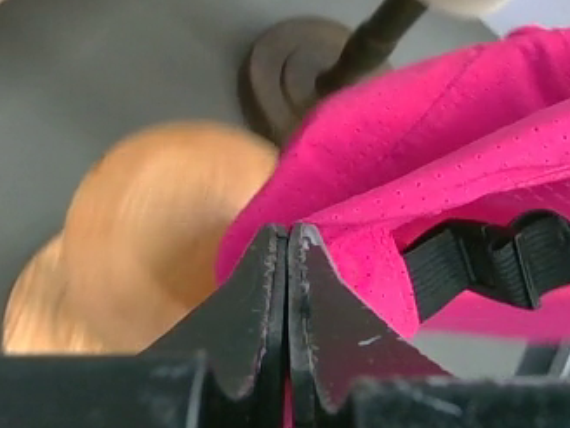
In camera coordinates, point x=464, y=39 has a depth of 71 centimetres.
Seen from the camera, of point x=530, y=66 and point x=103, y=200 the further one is point x=103, y=200.
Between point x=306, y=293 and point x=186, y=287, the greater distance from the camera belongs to point x=186, y=287.
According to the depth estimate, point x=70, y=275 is 27 centimetres from the camera.
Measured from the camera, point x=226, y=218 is 28 centimetres away.
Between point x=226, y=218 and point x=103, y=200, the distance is 5 centimetres.
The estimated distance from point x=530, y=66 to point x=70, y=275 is 19 centimetres.
